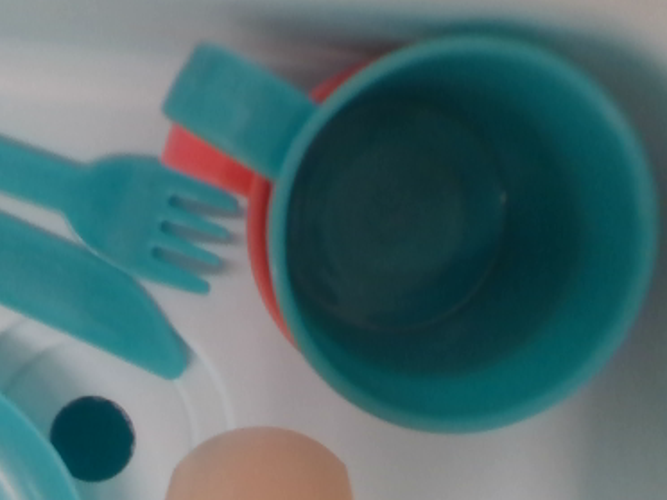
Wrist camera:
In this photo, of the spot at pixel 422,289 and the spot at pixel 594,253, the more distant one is the spot at pixel 422,289.
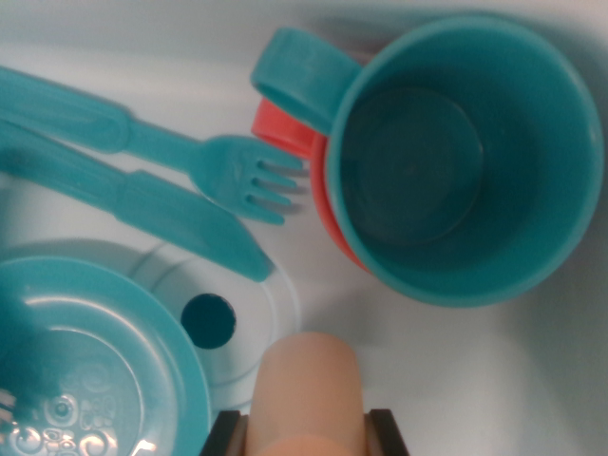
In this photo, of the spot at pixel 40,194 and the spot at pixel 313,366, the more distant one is the spot at pixel 40,194.
